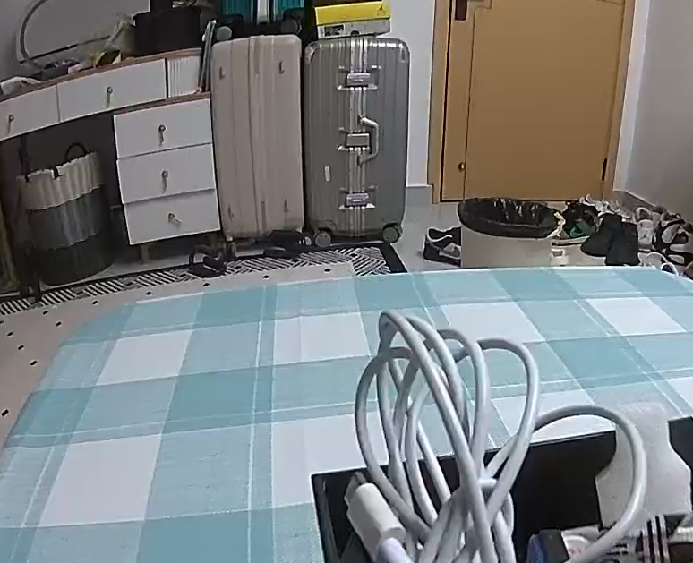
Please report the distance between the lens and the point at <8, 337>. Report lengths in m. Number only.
1.564
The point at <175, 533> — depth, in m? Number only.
0.264
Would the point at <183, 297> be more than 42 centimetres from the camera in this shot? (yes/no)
Yes
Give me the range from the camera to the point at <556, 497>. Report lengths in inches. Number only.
8.2
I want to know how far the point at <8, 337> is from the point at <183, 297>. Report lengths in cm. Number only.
139.8
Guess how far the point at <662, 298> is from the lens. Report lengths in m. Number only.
0.517
